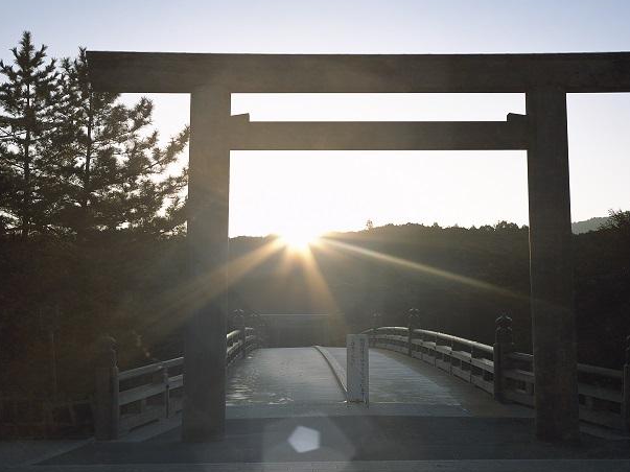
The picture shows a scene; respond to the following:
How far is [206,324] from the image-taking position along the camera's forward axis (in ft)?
32.2

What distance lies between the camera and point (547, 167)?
9.87 metres

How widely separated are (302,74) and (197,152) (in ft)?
5.42

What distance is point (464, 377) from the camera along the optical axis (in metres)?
18.3

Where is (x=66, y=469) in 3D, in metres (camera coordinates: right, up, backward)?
(-2.58, -2.43, -8.25)

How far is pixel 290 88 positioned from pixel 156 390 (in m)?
5.82

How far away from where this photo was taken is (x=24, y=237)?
25126 mm

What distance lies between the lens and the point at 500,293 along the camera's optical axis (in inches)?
1424

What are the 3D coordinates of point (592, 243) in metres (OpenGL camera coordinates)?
(12.23, -0.34, -33.94)

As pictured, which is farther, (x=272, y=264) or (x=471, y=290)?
(x=272, y=264)

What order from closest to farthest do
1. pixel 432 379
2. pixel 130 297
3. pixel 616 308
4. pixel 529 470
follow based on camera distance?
pixel 529 470
pixel 432 379
pixel 616 308
pixel 130 297

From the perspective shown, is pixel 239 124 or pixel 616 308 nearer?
pixel 239 124

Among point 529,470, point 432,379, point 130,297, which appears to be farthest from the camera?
point 130,297

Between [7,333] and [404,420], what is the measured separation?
9.58 metres

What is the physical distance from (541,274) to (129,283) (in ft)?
79.5

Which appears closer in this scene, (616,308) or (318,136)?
(318,136)

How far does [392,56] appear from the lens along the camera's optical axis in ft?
32.8

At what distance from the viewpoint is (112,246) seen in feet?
106

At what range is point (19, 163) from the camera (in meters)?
32.5

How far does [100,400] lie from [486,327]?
87.5 ft

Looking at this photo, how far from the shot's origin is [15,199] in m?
30.3

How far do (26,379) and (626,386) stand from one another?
12358 millimetres

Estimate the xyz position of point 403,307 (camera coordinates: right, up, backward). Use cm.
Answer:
(540, -435, -4738)
